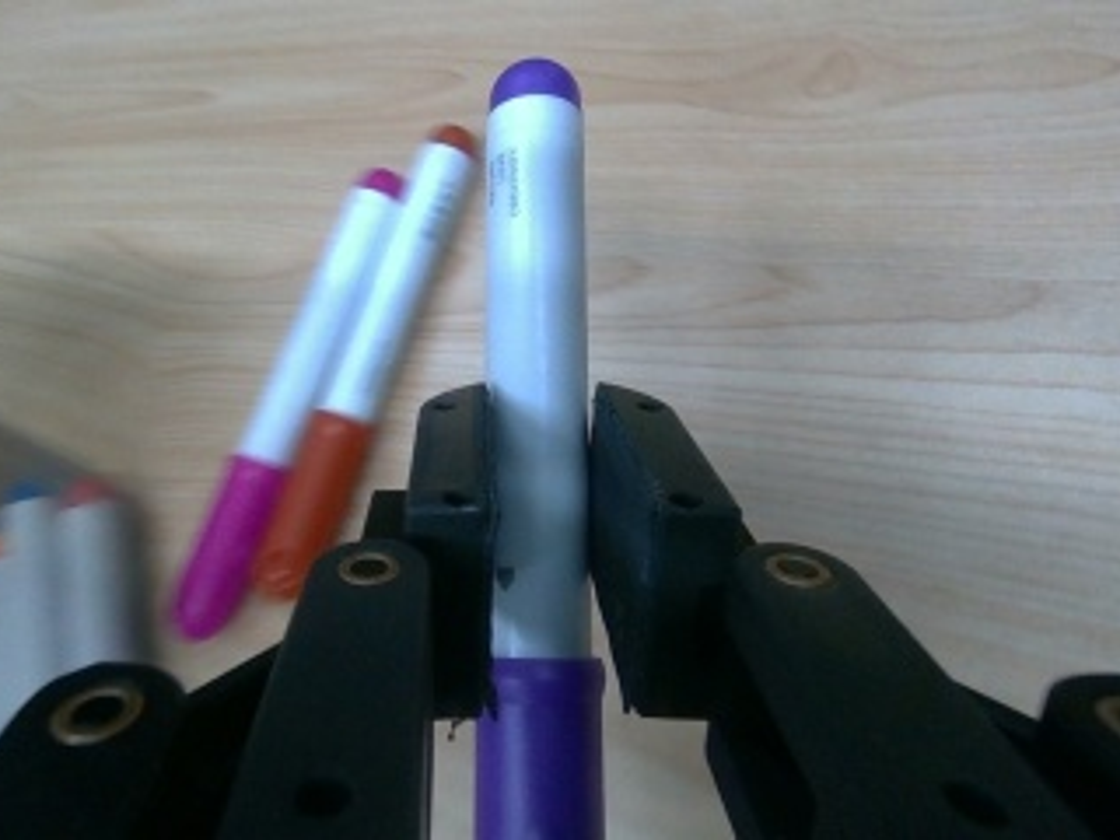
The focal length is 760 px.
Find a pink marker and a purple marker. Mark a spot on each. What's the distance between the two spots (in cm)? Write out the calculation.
Pink marker: pixel (215, 575), depth ≈ 18.7 cm
Purple marker: pixel (540, 778), depth ≈ 8.7 cm
Offset in the image plane ≈ 7.0 cm
Depth offset = 18.7 − 8.7 = 10.0 cm
Straight-line distance = √(offset in the image plane² + depth offset²) = √(7.0² + 10.0²) = 12.2 cm
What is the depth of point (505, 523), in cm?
9.6
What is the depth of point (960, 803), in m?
0.05
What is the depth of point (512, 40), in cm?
23.0
